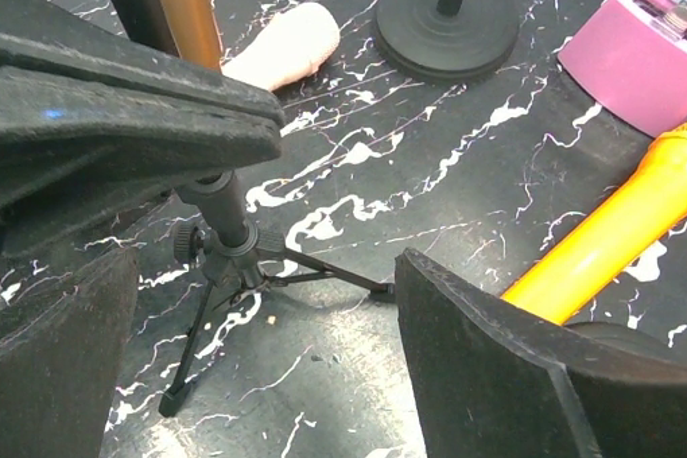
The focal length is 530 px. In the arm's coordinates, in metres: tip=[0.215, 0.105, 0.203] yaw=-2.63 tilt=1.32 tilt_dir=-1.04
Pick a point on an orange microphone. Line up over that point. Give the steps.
Orange microphone: pixel (662, 193)
Going straight down, the gripper lands at: (290, 362)
Error right in the image ≈ 0.220 m
Error up in the image ≈ 0.085 m
Image right, in the arm's axes = (cos(yaw), sin(yaw)) = (cos(-2.63), sin(-2.63)) = (-0.872, -0.490)
Image up, in the arm's axes = (-sin(yaw), cos(yaw)) = (0.490, -0.872)
Move = error right × image right + error up × image up = 0.220 × (-0.872, -0.490) + 0.085 × (0.490, -0.872) = (-0.150, -0.182) m
New position = tip + move = (0.215, 0.105) + (-0.150, -0.182) = (0.065, -0.077) m
Distance to move = √((-0.150)² + (-0.182)²) = 0.236 m
Lined up already (within 0.02 m)? 0.236 ≥ 0.02, so no
